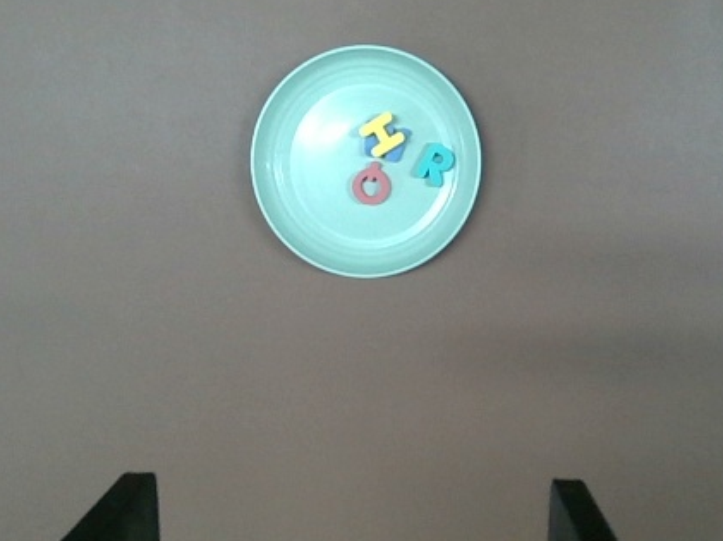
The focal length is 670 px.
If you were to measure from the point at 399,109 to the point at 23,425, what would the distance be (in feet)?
1.547

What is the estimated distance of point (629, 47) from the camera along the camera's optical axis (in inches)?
22.38

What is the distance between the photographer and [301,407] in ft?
2.105

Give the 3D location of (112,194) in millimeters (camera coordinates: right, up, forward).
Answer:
(-228, 70, 620)

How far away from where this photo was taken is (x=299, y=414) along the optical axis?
2.108 feet

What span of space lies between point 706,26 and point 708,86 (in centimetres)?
5.2

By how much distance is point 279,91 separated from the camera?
22.41 inches

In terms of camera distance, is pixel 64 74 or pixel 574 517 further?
pixel 64 74

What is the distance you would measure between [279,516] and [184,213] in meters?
0.307

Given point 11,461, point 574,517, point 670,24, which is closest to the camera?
point 574,517

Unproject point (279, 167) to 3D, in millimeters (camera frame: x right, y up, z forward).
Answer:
(-73, 92, 594)

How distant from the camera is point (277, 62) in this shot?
0.591 metres

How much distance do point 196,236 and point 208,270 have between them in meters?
0.034

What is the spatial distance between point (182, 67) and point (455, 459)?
0.442 metres

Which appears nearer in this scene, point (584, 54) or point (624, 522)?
point (584, 54)

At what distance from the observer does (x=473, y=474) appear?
2.103ft

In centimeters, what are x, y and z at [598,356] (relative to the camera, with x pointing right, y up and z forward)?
(22.2, -8.1, 61.4)

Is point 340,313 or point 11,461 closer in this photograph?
point 340,313

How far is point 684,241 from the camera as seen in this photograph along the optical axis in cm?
59.2

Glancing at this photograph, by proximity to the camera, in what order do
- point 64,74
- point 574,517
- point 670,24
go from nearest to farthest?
1. point 574,517
2. point 670,24
3. point 64,74

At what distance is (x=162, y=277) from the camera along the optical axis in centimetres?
63.0

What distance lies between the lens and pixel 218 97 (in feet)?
1.967

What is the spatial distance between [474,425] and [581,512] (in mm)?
517
